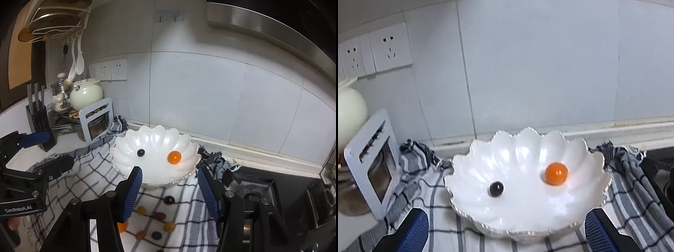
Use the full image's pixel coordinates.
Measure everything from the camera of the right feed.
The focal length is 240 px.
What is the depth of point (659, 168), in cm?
39.2
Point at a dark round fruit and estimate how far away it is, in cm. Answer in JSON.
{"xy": [497, 189], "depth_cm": 43.3}
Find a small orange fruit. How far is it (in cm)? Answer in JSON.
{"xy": [556, 172], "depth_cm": 44.3}
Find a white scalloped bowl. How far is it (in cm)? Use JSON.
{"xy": [572, 210], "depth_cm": 39.2}
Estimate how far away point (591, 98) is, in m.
0.519
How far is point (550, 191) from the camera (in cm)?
44.3
